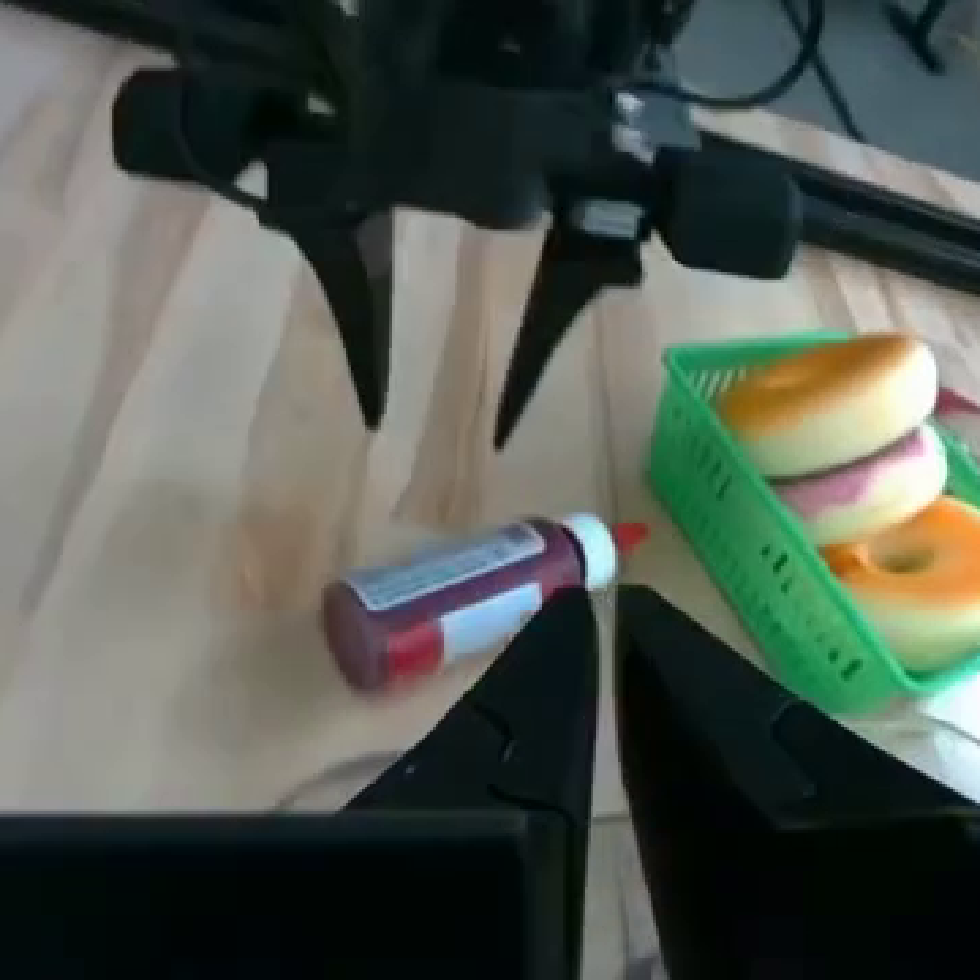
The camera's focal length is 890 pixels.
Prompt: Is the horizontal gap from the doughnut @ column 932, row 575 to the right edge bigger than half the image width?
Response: no

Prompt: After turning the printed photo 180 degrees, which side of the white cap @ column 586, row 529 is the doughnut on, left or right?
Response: left

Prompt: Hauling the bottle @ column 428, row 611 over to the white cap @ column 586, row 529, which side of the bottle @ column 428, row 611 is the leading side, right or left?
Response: right

